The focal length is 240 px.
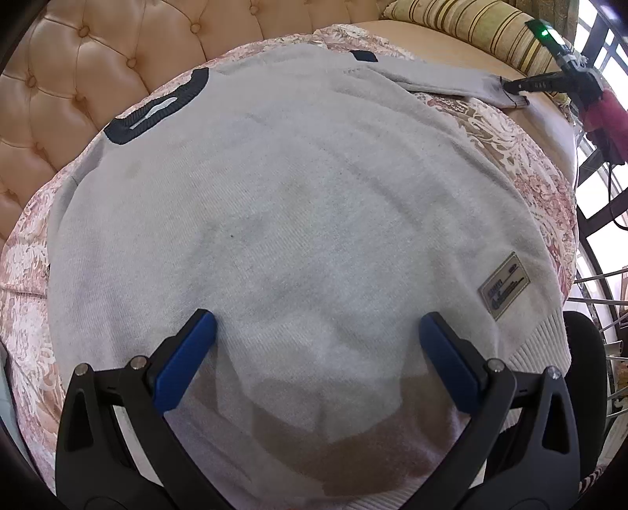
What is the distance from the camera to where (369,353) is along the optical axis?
0.333 feet

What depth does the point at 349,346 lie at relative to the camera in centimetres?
10.3

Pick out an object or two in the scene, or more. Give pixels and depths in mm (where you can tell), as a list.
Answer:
- sleeve (444, 81)
- pink patterned cover (522, 157)
- sewn label (504, 286): 107 mm
- light grey sweater (294, 220): 125 mm
- dark navy collar (157, 108): 187 mm

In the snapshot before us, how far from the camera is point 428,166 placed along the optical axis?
0.14 m

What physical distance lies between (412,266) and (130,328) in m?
0.16

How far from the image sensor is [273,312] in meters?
0.11

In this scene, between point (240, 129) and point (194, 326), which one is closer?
point (194, 326)

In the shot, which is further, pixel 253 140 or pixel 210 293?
pixel 253 140

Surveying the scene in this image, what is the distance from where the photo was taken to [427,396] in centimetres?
9.1

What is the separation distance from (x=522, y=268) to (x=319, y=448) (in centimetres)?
15.1

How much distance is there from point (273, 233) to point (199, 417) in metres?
0.10

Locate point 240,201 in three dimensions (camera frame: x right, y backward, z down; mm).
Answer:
(-43, -130, -27)

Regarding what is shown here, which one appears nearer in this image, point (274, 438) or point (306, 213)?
point (274, 438)

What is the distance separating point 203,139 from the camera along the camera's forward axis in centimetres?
15.3

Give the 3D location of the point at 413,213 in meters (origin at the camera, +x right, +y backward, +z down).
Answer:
(0.054, -0.127, -0.020)

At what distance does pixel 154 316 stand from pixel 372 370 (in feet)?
0.38

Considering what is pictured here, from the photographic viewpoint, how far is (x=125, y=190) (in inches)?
5.55

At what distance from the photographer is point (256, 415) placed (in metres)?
0.09
